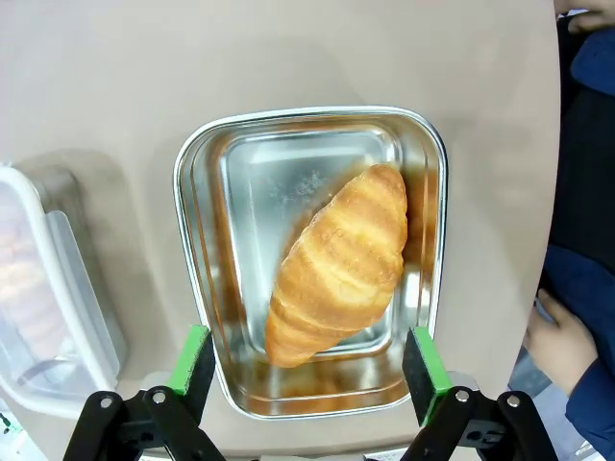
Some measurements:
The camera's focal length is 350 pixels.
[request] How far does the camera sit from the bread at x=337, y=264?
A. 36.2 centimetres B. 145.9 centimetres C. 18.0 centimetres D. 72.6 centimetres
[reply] C
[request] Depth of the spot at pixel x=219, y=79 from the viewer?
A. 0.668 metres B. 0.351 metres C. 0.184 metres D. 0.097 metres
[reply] C
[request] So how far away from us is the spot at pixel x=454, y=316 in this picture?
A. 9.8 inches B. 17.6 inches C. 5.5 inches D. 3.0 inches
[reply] A
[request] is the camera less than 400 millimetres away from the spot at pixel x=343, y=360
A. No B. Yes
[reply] B
